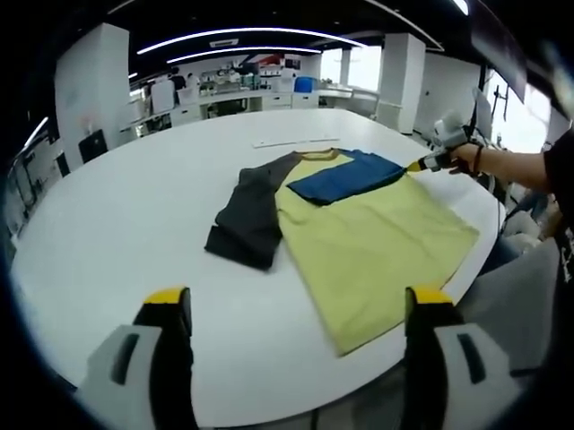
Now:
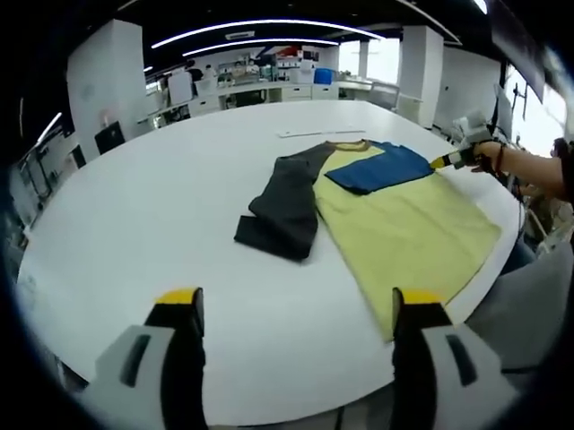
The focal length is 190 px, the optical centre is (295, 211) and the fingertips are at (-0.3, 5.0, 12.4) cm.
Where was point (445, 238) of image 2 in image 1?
[411, 245]
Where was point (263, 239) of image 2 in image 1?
[231, 249]
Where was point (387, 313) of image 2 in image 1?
[340, 327]
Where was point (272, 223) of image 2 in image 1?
[235, 234]
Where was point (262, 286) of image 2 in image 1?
[229, 293]
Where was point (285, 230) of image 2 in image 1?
[248, 242]
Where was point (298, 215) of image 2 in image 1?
[258, 226]
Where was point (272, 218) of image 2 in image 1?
[235, 230]
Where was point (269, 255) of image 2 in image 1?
[236, 264]
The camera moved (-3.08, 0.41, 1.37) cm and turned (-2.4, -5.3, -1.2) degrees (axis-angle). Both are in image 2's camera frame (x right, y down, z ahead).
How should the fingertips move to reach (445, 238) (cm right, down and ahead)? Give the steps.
In image 1: (411, 245)
Lens distortion: too large to triangulate
Depth ≈ 23.4 cm
Right of the camera ≈ 24.3 cm
Down from the camera ≈ 4.4 cm
Offset = (right, down, depth) - fingertips = (24.3, 4.4, 23.4) - (-0.3, 5.0, 12.4) = (24.6, -0.6, 11.0) cm
Between the fingers? no
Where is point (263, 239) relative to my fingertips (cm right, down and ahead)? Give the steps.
In image 1: (231, 249)
Lens distortion: too large to triangulate
Depth ≈ 24.7 cm
Right of the camera = (x - centre x) × depth / focal length = (263 - 295) × 24.7 / 190 = -4.2 cm
Down from the camera = (y - centre y) × depth / focal length = (239 - 211) × 24.7 / 190 = 3.6 cm
Offset = (right, down, depth) - fingertips = (-4.2, 3.6, 24.7) - (-0.3, 5.0, 12.4) = (-3.9, -1.4, 12.3) cm
Between the fingers? no
